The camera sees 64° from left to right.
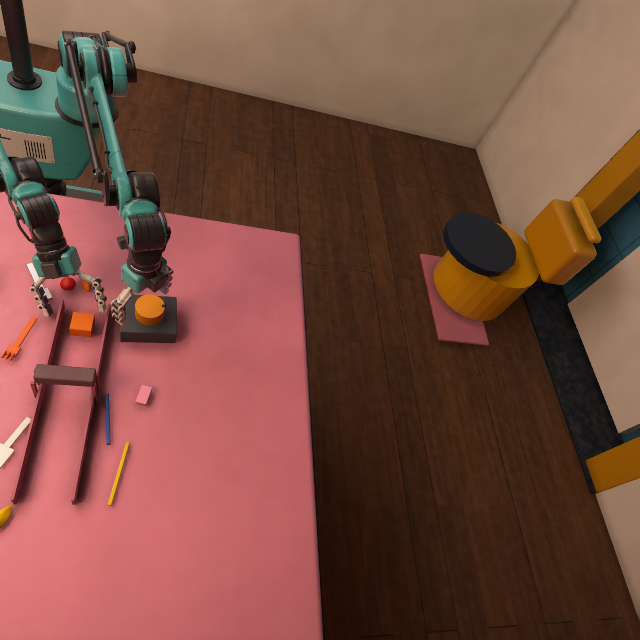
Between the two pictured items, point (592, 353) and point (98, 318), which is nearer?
point (98, 318)

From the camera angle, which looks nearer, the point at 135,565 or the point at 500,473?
the point at 135,565

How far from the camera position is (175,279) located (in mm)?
1400

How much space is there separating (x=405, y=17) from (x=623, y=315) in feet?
6.64

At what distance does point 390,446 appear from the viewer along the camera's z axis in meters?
2.21

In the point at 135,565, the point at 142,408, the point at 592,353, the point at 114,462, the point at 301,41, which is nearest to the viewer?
the point at 135,565

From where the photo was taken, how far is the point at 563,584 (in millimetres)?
2111

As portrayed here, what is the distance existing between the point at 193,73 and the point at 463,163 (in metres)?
1.87

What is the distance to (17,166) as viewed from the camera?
108.3 centimetres

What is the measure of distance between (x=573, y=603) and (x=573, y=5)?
308.0 centimetres

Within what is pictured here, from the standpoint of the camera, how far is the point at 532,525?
87.16 inches

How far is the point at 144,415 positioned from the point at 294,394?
36.9 cm

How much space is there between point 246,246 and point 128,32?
2107 millimetres

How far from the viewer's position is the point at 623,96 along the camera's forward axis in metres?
2.50

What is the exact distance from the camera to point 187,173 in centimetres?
271.2

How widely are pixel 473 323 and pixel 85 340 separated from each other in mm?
2033

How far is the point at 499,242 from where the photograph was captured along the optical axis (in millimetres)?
2537

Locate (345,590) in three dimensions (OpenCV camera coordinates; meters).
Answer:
(0.092, 0.974, 1.843)

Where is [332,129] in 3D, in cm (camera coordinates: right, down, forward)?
(8.1, -123.4, 331.6)

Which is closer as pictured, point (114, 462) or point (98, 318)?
point (114, 462)

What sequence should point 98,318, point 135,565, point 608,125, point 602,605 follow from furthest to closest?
point 608,125
point 602,605
point 98,318
point 135,565

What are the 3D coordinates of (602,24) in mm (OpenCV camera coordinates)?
(1482, -1550, 2685)

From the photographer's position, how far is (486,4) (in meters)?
2.87
